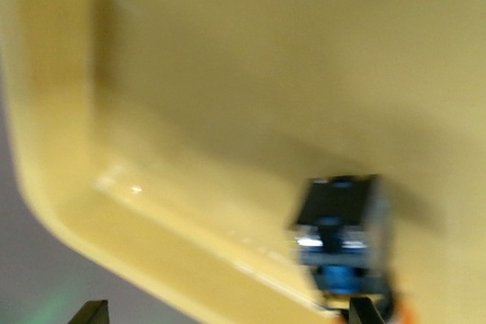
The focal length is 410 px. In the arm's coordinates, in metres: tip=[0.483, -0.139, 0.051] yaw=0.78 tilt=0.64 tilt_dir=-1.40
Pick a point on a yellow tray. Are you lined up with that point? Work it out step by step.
Yellow tray: at (203, 57)
Spot straight below the gripper: (274, 218)
Offset right in the image ~ -0.032 m
Offset up in the image ~ 0.080 m
Image right, in the arm's axes = (cos(yaw), sin(yaw)) = (cos(0.78), sin(0.78)) = (0.711, 0.703)
Image up, in the arm's axes = (-sin(yaw), cos(yaw)) = (-0.703, 0.711)
Move = offset right * image right + offset up * image up = -0.032 * (0.711, 0.703) + 0.080 * (-0.703, 0.711) = (-0.079, 0.034) m
Goal = tip + move = (0.483, -0.139) + (-0.079, 0.034) = (0.404, -0.105) m
Distance to move = sqrt((-0.079)**2 + 0.034**2) = 0.086 m
Lined up (within 0.02 m)? 0.086 >= 0.02, so no
